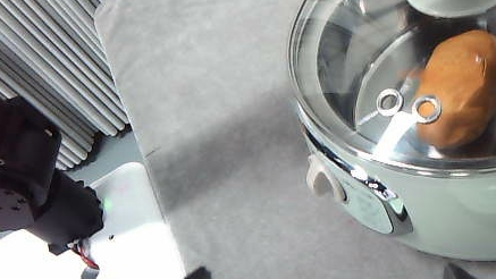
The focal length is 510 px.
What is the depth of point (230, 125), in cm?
52.7
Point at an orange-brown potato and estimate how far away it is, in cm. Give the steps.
Location: (465, 73)
Edges: (433, 144), (489, 34)
Apparent size = sqrt((489 - 433)^2 + (144 - 34)^2) = 123 px
True size ≈ 8.7 cm
Distance from the camera = focal length * true size / apparent size = 510 * 8.7 / 123 = 36.1 cm
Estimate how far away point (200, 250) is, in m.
0.457
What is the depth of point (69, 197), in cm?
47.2
